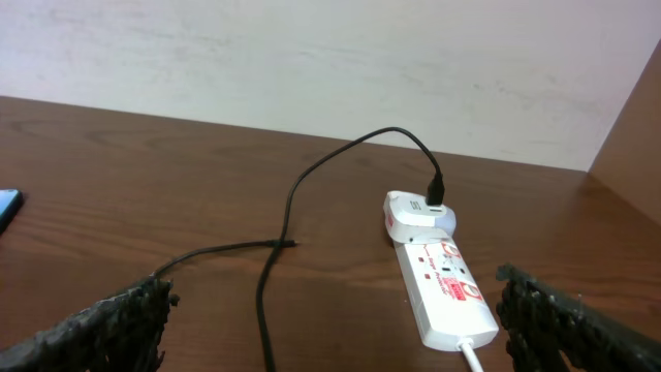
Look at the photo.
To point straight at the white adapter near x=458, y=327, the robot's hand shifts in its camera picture down.
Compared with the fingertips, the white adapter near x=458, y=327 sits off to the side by 10.2 cm to the right.
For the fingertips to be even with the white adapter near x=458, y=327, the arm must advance 12.1 cm.
